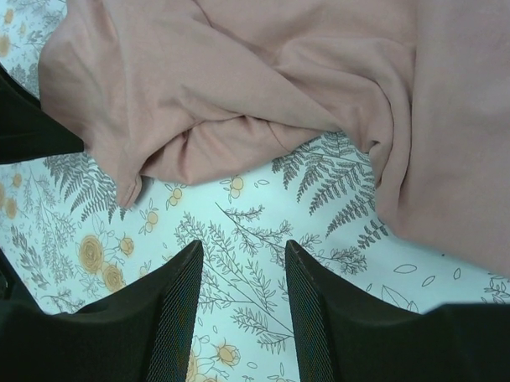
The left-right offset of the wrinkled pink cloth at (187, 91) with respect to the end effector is 4 centimetres to the left.
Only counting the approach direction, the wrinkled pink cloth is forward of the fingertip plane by 13 centimetres.
